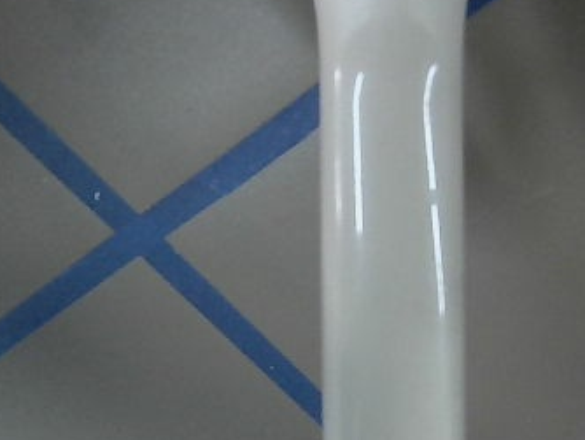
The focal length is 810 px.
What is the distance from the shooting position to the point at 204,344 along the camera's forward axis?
26.1 cm

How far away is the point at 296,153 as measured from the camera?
0.223 m

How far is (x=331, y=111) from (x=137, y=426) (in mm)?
182

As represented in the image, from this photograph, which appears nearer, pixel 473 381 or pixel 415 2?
pixel 415 2

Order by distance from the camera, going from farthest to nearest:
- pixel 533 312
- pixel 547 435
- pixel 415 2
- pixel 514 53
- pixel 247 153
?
1. pixel 547 435
2. pixel 533 312
3. pixel 247 153
4. pixel 514 53
5. pixel 415 2

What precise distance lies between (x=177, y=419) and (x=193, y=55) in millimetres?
131

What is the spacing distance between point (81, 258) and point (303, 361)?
0.077m

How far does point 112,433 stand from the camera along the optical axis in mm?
285

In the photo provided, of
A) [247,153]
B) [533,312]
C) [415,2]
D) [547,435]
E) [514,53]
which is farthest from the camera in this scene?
[547,435]

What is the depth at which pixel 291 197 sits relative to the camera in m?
0.230

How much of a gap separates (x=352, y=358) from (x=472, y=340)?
0.129 meters

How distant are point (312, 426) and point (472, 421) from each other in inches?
2.13

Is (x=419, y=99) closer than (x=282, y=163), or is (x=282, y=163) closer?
(x=419, y=99)

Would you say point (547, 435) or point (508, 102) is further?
point (547, 435)

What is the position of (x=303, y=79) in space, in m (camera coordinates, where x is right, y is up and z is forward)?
(0.003, 0.037, 0.212)

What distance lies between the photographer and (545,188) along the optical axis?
0.731 ft

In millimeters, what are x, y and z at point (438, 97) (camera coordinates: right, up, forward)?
(24, 20, 132)

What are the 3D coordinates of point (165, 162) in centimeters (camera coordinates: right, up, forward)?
(-3.5, 1.6, 22.8)

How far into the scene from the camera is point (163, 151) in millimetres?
226

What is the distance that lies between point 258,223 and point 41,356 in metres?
0.090

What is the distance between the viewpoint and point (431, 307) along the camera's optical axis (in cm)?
13.1

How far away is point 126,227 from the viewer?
24.0 cm

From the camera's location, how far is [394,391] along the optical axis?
131 millimetres
